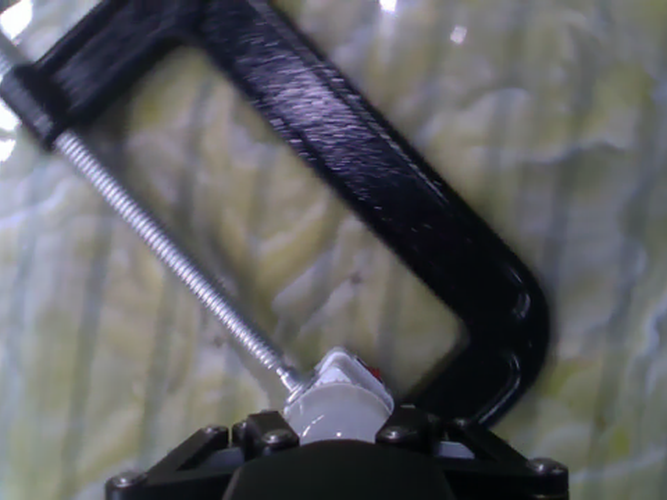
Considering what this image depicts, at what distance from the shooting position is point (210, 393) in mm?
343

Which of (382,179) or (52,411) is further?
(52,411)

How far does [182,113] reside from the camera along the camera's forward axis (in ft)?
1.11

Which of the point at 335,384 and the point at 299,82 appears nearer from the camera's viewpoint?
the point at 335,384

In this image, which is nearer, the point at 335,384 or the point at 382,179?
the point at 335,384

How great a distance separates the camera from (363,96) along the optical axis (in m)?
0.32

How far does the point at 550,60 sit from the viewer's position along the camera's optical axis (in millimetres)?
330

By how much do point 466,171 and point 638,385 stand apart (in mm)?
146

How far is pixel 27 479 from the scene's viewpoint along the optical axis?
34.8 cm

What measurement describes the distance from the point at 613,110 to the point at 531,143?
0.151ft

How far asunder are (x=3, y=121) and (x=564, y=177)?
0.30m

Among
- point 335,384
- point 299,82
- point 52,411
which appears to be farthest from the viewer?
point 52,411

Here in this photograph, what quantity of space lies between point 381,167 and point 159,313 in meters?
0.14

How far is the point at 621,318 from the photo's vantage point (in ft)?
1.09

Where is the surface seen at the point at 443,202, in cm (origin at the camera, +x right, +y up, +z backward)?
(5.7, 2.5, -32.3)

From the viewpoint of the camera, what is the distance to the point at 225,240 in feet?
1.11

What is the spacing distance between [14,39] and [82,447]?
0.22 m

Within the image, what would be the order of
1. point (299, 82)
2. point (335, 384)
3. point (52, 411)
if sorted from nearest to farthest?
1. point (335, 384)
2. point (299, 82)
3. point (52, 411)

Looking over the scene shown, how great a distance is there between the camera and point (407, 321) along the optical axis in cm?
33.8

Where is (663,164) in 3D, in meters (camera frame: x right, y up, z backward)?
(0.174, 0.045, -0.329)

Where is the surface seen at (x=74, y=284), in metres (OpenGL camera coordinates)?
(-0.140, -0.018, -0.344)

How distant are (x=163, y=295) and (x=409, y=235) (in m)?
0.14

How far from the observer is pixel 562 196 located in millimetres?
331
